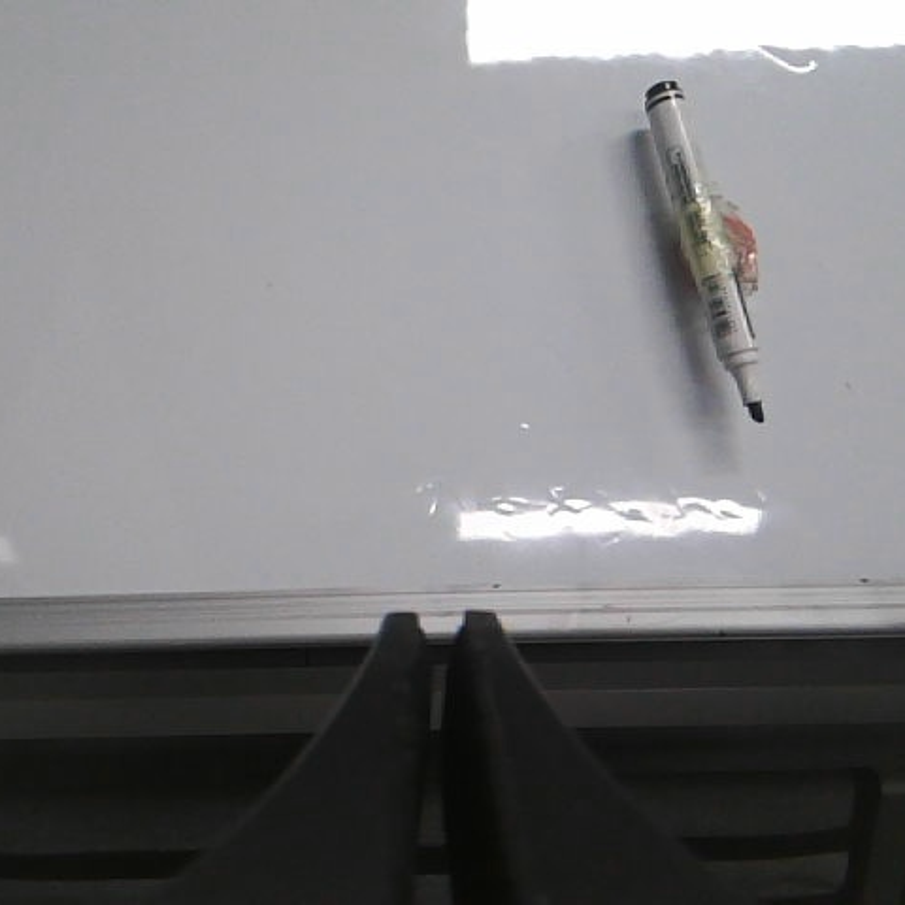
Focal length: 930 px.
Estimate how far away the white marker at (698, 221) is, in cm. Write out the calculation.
Physical size ~ 13.6 cm
Opposite edges: (655, 86), (762, 422)
Size in the image = sqrt((762 - 655)**2 + (422 - 86)**2) = 353 px
Distance = focal length * physical size / size in the image = 930 * 13.6 / 353 = 35.8 cm
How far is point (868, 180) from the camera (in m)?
0.382
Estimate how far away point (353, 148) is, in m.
0.375
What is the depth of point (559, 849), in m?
0.068
